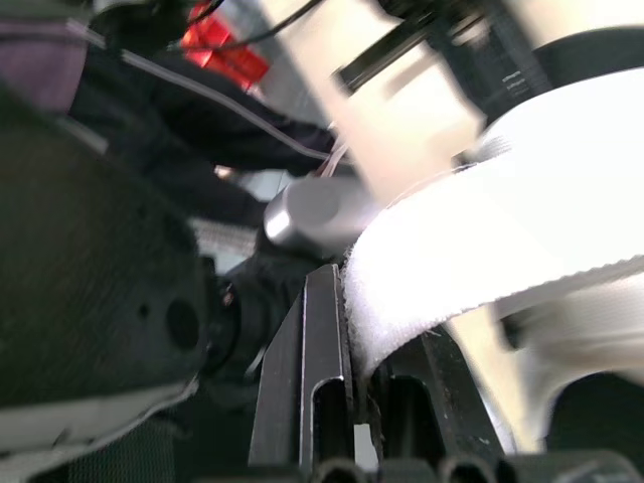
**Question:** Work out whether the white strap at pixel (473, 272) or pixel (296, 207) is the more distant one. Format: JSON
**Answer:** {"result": "pixel (296, 207)"}

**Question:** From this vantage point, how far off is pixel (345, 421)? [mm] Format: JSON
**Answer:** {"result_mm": 59}

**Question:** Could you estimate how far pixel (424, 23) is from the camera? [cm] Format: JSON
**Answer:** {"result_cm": 18.0}

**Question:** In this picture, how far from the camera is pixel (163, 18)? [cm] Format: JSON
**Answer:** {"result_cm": 26.6}

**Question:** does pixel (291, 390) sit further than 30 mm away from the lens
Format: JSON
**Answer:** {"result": true}

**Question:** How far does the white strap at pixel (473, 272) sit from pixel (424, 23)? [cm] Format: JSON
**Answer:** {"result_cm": 16.6}

